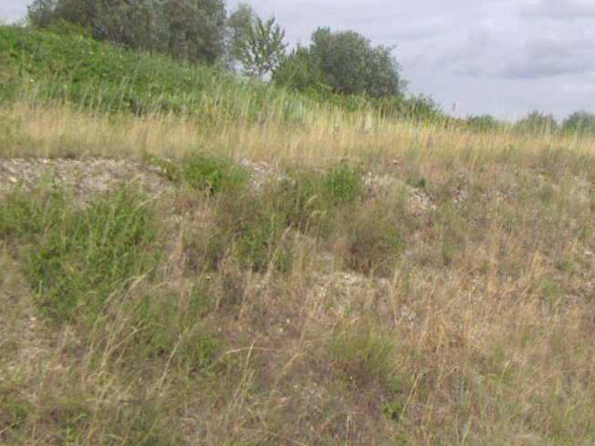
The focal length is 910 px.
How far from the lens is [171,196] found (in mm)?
7871

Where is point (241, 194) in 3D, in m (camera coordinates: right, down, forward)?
(-0.49, -0.24, 8.06)

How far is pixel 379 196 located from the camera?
874 cm

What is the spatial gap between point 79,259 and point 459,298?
369 cm

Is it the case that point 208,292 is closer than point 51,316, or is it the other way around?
point 51,316

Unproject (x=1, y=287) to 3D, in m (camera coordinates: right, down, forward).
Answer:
(-1.95, 0.42, 6.09)

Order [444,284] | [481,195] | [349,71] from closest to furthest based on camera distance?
[444,284] < [481,195] < [349,71]

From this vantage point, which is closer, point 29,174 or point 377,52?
point 29,174

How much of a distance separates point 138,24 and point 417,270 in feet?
195

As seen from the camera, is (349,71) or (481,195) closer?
(481,195)

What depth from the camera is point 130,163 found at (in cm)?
837

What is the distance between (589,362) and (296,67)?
54470 mm

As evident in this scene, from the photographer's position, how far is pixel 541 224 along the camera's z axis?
1092cm

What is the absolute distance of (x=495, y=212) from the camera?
34.1 ft

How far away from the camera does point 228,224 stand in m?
7.78

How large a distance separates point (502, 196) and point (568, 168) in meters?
3.28

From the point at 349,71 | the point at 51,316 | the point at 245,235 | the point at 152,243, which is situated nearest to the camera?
the point at 51,316

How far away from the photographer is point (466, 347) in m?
7.82

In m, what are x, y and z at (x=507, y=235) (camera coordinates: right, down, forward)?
(2.37, 0.14, 10.10)

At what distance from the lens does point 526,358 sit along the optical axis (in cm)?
773

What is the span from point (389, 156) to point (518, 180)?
2.23 meters

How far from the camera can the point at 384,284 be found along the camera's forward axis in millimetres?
8143

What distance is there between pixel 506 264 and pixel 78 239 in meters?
4.81
